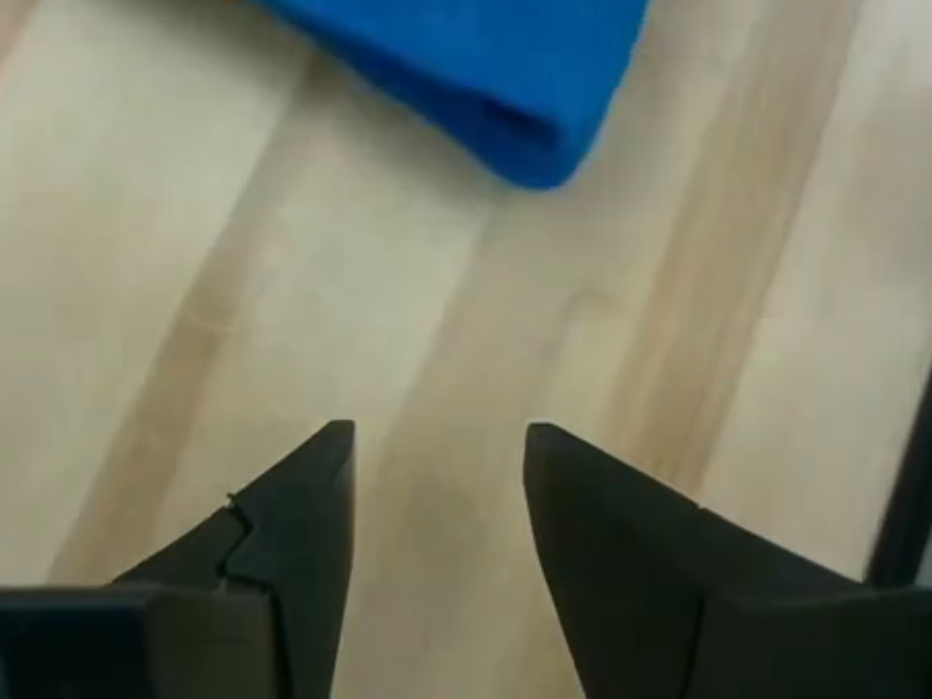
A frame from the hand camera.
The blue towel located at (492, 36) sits 13.0 centimetres from the camera.
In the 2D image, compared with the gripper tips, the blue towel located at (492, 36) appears higher.
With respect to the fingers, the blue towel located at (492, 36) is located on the right.
